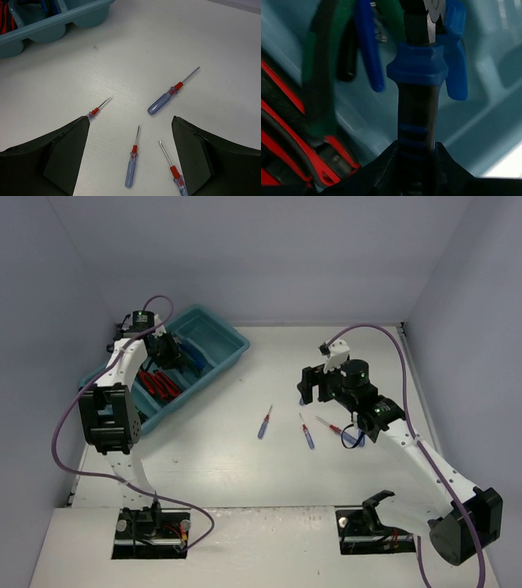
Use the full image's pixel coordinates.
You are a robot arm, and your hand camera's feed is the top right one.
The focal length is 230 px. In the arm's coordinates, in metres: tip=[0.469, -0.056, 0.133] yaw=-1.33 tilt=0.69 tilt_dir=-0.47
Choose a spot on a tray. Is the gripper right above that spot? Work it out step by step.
Tray: pixel (273, 22)
Spot straight below the gripper: (380, 110)
Error right in the picture ~ -0.065 m
Error up in the picture ~ 0.074 m
Picture right, in the arm's axes = (cos(yaw), sin(yaw)) = (cos(-1.33), sin(-1.33)) = (0.238, -0.971)
Picture up, in the arm's axes = (-sin(yaw), cos(yaw)) = (0.971, 0.238)
Move = error right * picture right + error up * picture up = -0.065 * (0.238, -0.971) + 0.074 * (0.971, 0.238) = (0.056, 0.081) m
Goal = tip + move = (0.469, -0.056) + (0.056, 0.081) = (0.525, 0.025) m
Distance to move = sqrt(0.056**2 + 0.081**2) = 0.098 m
Lined up (within 0.02 m)? 0.098 >= 0.02, so no
